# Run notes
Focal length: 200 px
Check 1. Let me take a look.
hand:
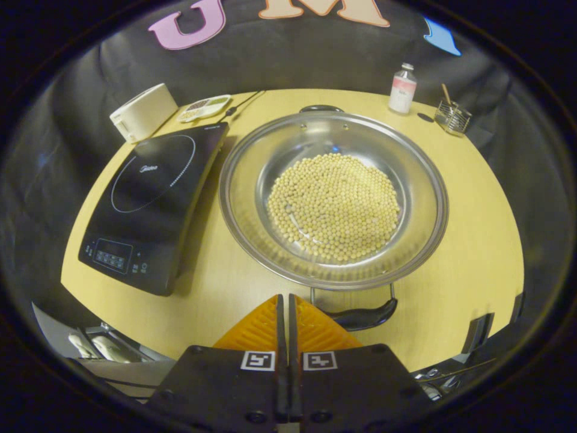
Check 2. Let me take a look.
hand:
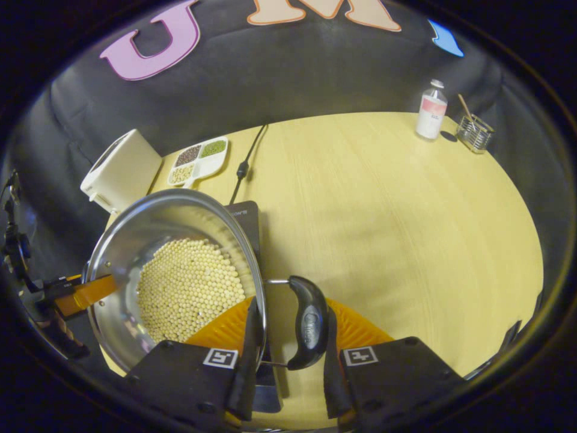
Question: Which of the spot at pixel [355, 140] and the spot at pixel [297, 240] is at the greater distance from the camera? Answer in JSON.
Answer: {"result": "spot at pixel [355, 140]"}

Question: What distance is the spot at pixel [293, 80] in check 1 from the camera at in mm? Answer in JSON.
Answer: {"result_mm": 475}

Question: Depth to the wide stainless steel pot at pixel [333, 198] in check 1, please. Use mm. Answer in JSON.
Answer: {"result_mm": 268}

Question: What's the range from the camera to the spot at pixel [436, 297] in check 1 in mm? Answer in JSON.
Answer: {"result_mm": 177}

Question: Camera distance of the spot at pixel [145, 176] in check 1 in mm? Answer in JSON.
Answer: {"result_mm": 258}

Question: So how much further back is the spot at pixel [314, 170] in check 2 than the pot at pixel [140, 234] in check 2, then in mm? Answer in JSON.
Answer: {"result_mm": 138}

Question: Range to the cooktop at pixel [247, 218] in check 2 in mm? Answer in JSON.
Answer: {"result_mm": 246}

